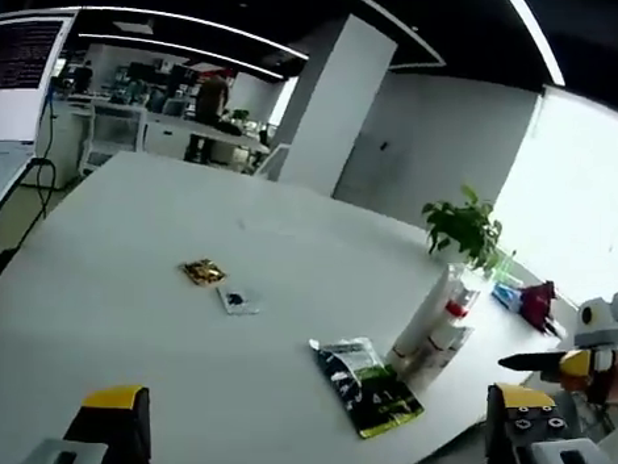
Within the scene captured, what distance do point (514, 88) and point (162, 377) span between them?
133.45 inches

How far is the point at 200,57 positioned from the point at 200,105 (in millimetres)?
2551

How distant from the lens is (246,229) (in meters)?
0.662

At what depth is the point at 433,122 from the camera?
2.908 m

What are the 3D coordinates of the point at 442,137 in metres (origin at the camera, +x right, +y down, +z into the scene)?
(1.498, -1.119, 2.783)

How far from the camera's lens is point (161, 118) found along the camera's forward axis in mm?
2352

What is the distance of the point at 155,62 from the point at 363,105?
458.8cm

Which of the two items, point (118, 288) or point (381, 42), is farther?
point (381, 42)

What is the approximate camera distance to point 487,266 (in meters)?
1.054

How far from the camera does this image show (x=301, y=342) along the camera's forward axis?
0.368m

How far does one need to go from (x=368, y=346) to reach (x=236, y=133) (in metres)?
3.012

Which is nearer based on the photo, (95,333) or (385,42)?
(95,333)

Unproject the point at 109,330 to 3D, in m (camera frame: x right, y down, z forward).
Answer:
(-0.235, 0.107, 0.248)

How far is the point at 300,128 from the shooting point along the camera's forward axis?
2.852 metres

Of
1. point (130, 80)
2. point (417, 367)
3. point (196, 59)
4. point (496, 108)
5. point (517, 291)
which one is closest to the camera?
point (417, 367)

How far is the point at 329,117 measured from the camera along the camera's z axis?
2905 millimetres

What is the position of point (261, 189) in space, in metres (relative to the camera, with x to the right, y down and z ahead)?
(-0.188, -0.167, 1.075)

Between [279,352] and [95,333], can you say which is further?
[279,352]

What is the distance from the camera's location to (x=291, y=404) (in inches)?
10.31

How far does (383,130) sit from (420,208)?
1319mm

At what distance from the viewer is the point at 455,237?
1016 millimetres

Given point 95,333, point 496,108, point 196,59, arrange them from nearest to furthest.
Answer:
point 95,333 → point 496,108 → point 196,59

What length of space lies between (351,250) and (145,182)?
0.649m
